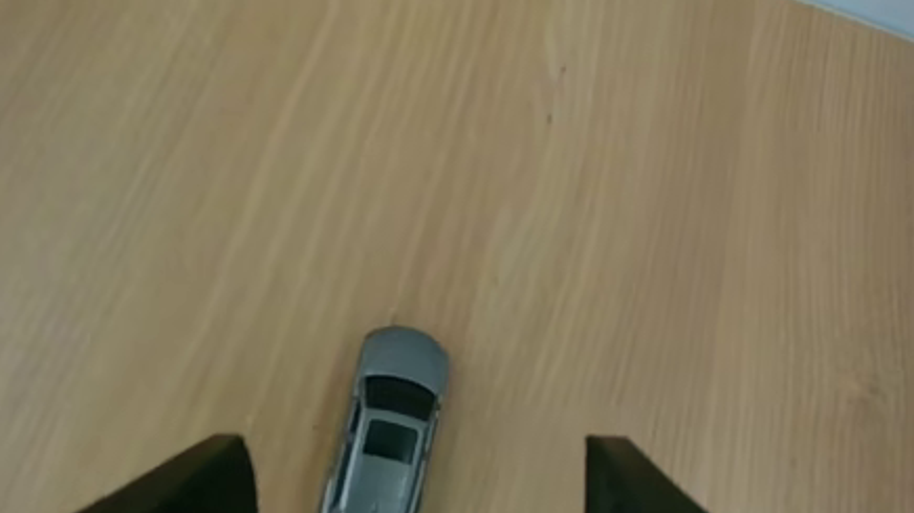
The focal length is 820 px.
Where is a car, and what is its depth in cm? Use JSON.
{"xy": [374, 480], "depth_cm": 21.6}
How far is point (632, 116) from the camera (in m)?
0.304
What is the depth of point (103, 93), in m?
0.260
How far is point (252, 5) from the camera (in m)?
0.284
